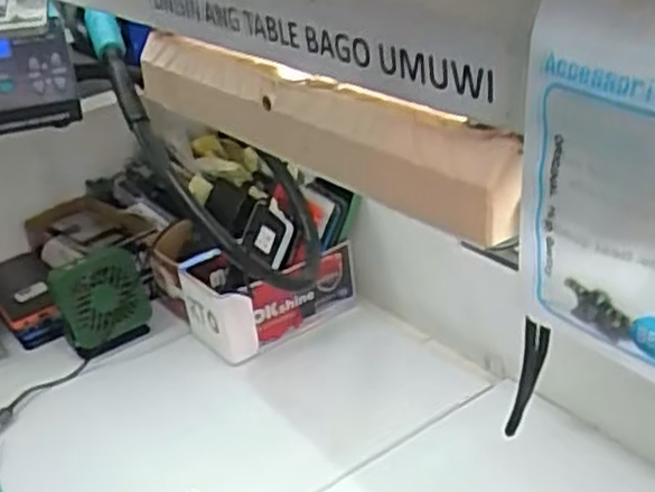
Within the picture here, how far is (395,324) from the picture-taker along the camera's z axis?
0.967m

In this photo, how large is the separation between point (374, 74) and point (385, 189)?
49 millimetres

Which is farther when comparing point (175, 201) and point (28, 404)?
point (175, 201)

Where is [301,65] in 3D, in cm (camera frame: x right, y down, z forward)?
(-1.2, -8.6, 39.4)

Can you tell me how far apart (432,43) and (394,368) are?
657 mm

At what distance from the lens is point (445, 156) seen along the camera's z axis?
323 mm

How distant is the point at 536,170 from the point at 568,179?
12 millimetres

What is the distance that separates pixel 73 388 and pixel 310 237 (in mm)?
317

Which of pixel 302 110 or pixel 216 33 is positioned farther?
pixel 216 33

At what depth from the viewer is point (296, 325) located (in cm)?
95.1

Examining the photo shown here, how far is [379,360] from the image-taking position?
37.03 inches

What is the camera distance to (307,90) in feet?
1.297

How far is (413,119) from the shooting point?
1.128ft

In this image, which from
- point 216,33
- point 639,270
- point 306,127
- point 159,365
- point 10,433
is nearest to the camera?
point 639,270

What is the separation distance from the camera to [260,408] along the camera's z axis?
90.5 cm

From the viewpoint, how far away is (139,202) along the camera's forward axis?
1.002 meters

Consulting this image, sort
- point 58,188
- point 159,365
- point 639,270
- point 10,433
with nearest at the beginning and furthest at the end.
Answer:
point 639,270
point 10,433
point 159,365
point 58,188

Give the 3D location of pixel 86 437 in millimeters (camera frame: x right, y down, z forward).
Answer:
(-249, 198, 847)

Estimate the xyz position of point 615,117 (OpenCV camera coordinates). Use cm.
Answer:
(8.6, -3.8, 24.9)

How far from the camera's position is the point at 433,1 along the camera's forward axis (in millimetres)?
309

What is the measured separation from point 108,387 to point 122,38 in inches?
15.36

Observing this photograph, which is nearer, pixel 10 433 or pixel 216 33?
pixel 216 33

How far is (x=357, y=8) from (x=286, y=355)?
644mm
